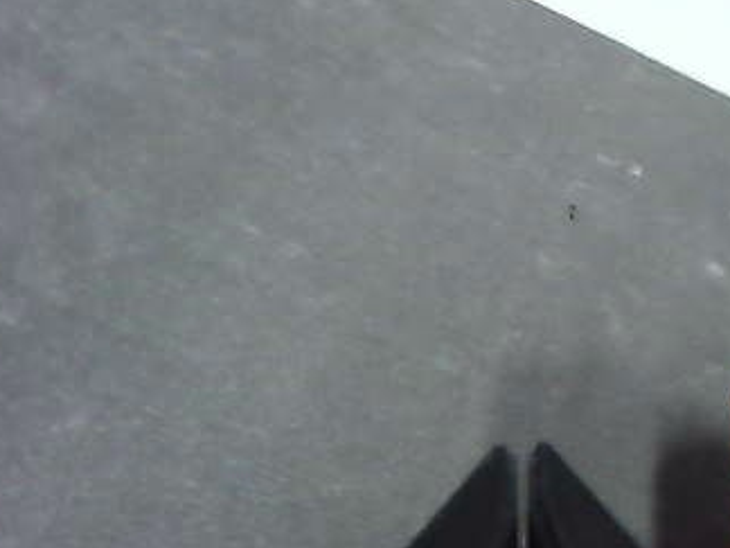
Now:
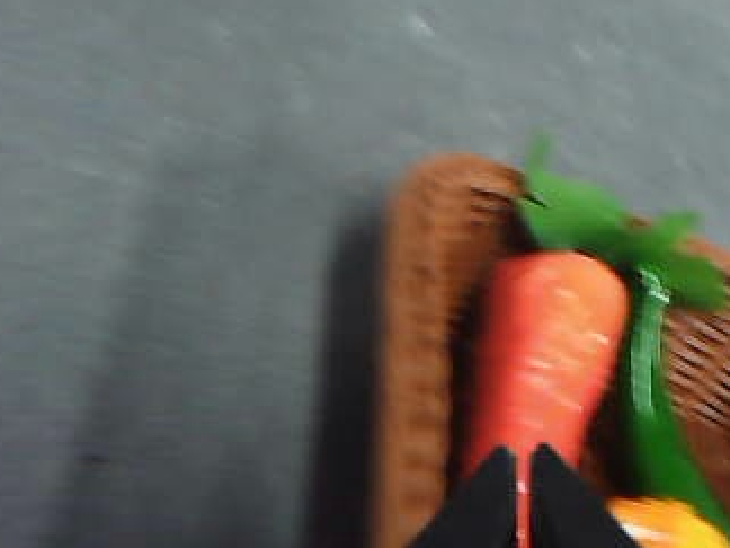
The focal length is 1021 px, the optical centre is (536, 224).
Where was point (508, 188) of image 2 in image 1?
out of view
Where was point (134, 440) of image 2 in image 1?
out of view
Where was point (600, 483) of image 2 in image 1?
out of view
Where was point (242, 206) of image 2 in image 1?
[573, 413]
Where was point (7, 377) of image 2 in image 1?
[385, 543]
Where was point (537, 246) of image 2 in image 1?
out of view
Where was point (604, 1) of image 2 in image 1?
out of view
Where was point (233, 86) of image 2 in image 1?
[559, 309]
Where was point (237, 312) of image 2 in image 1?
hidden
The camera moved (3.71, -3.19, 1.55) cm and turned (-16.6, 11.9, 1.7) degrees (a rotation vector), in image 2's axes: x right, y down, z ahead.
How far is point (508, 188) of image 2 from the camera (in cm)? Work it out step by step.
In image 1: out of view, so can't triangulate
Depth by eye ≈ 31.8 cm
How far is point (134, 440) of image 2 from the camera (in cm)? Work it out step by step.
In image 1: out of view, so can't triangulate
Depth by eye ≈ 27.1 cm
